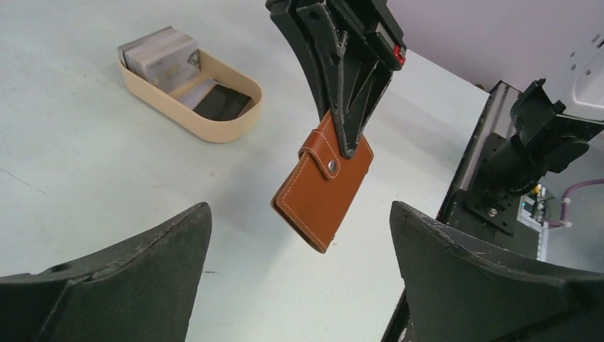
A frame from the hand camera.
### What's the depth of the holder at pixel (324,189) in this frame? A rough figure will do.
24 cm

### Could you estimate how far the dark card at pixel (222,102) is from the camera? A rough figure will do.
41 cm

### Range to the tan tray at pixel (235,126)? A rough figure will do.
37 cm

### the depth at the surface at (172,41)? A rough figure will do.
40 cm

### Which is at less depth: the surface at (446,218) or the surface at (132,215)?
The surface at (132,215)

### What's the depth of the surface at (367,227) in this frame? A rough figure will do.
36 cm

